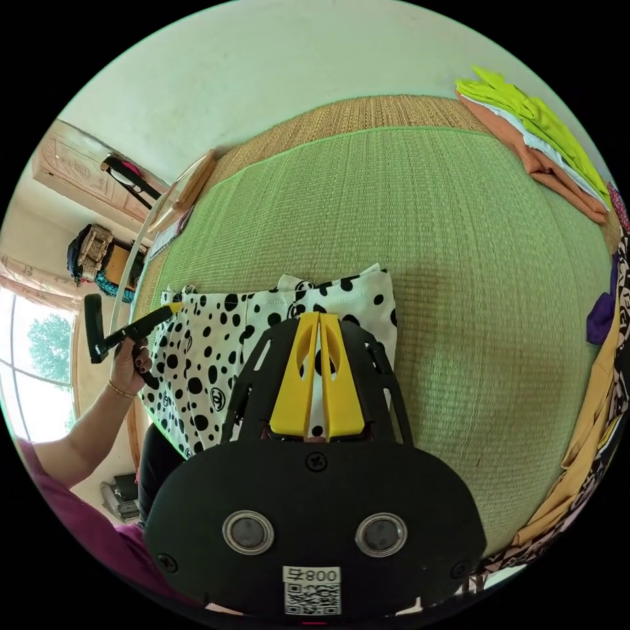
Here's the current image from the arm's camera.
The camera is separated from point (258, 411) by 6.3 centimeters.
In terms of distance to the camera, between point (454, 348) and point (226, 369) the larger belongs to point (226, 369).
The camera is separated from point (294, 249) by 25.8 centimeters.
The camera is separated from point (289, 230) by 27.1 centimeters.
